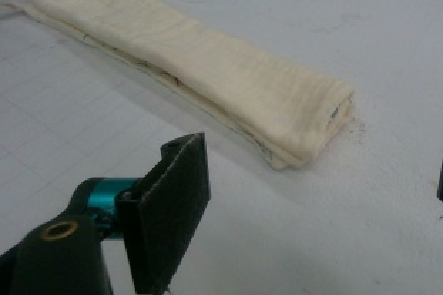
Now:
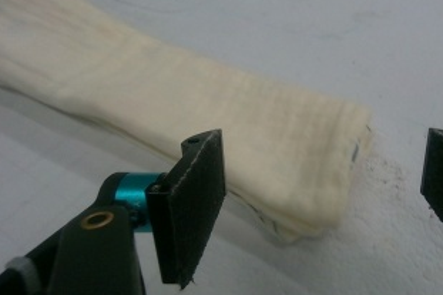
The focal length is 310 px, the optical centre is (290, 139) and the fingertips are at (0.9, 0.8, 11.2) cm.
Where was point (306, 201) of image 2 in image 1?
[295, 138]
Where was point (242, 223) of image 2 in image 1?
[249, 155]
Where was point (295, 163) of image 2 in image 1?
[292, 117]
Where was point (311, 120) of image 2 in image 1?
[308, 89]
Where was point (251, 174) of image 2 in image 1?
[260, 119]
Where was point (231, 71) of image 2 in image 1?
[256, 50]
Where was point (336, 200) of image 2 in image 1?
[315, 139]
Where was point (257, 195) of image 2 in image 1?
[260, 135]
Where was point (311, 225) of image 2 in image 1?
[296, 157]
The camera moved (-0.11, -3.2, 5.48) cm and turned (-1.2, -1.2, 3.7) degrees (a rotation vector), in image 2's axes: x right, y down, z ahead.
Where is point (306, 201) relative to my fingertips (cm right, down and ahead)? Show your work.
Match in image 1: (295, 138)
Lens distortion: small
With the camera's turn undone = (295, 138) rotated by (1.2, 1.2, -3.7) degrees = (301, 131)
Shift in y = 131 - 201 = -70 px
Pixels from centre = 131 - 139 = -8 px
Depth = (focal length · move down - pixels from centre · move ahead) / shift = (310 · (-3.2) - (-8) · 5.48) / (-70) = (-992 - (-43.84)) / (-70) = -948.16 / (-70) = 13.5 cm
Right of the camera = (x - centre x) · depth / focal length = (306 - 290) · 13.5 / 310 = 0.7 cm
Down from the camera = (y - centre y) · depth / focal length = (201 - 139) · 13.5 / 310 = 2.7 cm
Offset = (right, down, depth) - fingertips = (0.7, 2.7, 13.5) - (0.9, 0.8, 11.2) = (-0.2, 1.9, 2.3) cm
Between the fingers? no
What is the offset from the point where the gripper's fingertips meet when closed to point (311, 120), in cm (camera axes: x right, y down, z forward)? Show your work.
Match in image 1: (308, 89)
Lens distortion: small
With the camera's turn undone = (308, 89) rotated by (1.2, 1.2, -3.7) degrees = (311, 81)
Shift in y = 81 - 120 = -39 px
Pixels from centre = 81 - 139 = -58 px
Depth = (focal length · move down - pixels from centre · move ahead) / shift = (310 · (-3.2) - (-58) · 5.48) / (-39) = (-992 - (-317.84)) / (-39) = -674.16 / (-39) = 17.3 cm
Right of the camera = (x - centre x) · depth / focal length = (311 - 290) · 17.3 / 310 = 1.2 cm
Down from the camera = (y - centre y) · depth / focal length = (120 - 139) · 17.3 / 310 = -1.1 cm
Offset = (right, down, depth) - fingertips = (1.2, -1.1, 17.3) - (0.9, 0.8, 11.2) = (0.3, -1.9, 6.1) cm
Between the fingers? no
